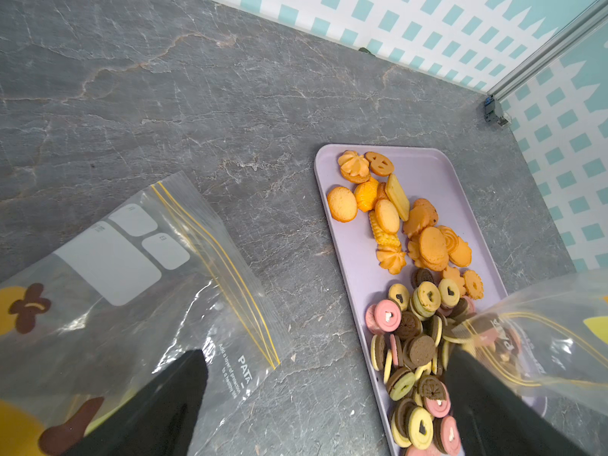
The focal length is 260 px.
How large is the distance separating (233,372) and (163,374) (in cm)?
13.5

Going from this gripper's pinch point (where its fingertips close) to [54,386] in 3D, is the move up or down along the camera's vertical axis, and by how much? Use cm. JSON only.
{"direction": "down", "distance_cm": 1.8}

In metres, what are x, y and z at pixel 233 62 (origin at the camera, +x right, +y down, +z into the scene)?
(-0.087, -0.195, 0.323)

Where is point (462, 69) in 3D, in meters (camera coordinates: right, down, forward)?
(0.384, -0.360, 0.579)

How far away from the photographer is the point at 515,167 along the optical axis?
541mm

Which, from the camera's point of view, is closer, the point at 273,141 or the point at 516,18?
the point at 273,141

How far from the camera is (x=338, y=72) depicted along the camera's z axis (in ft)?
1.311

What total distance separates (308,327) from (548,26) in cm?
78.2

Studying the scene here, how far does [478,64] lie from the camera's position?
572 millimetres

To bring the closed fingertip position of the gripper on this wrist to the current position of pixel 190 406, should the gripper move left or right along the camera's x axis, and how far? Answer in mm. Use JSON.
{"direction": "left", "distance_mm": 48}

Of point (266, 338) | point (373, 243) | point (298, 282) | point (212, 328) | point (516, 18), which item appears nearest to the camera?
point (212, 328)

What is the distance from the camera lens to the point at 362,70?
427 mm

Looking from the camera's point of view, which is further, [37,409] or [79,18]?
[79,18]

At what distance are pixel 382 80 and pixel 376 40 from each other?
0.332 ft

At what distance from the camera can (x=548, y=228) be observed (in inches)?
20.24

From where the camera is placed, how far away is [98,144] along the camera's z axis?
9.32 inches

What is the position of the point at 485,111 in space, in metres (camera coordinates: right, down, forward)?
(0.435, -0.263, 0.573)

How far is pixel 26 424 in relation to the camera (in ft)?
0.387

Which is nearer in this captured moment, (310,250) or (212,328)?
(212,328)

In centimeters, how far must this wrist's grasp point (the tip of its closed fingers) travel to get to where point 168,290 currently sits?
11.6

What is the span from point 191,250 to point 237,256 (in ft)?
0.126

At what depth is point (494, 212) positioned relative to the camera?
448 millimetres

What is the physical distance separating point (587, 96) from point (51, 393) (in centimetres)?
89.1

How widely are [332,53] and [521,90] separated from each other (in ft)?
1.850

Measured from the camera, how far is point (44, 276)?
0.142 meters

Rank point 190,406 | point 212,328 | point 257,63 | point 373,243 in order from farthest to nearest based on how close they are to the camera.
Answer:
point 257,63 > point 373,243 > point 212,328 > point 190,406

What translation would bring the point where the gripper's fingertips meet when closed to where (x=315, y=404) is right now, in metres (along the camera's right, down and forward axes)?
(0.003, 0.101, 0.138)
